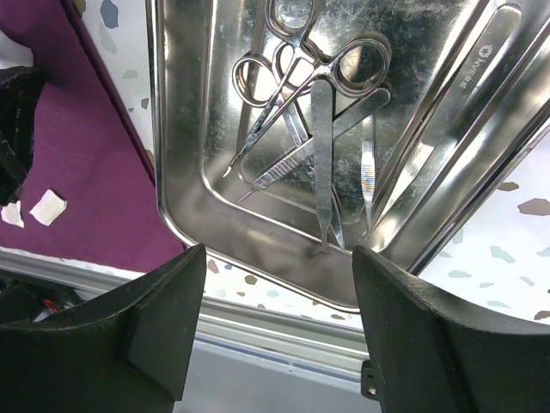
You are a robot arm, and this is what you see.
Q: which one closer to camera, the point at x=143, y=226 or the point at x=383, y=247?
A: The point at x=383, y=247
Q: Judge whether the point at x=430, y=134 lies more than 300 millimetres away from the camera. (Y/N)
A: N
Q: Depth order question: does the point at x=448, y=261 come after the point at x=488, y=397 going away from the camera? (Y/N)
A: Y
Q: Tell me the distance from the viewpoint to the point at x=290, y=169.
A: About 210 millimetres
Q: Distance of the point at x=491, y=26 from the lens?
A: About 137 millimetres
